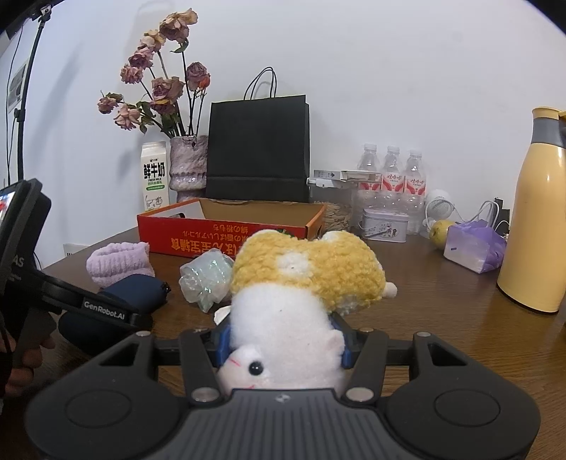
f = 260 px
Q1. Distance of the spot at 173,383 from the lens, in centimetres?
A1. That's 17.9 centimetres.

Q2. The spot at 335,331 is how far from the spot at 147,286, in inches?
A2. 9.7 inches

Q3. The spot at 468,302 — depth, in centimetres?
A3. I'd say 29.7 centimetres.

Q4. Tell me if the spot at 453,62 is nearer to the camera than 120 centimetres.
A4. yes

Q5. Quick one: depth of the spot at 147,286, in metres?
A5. Around 0.275 metres.

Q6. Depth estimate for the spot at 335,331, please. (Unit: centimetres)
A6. 10.7 centimetres.

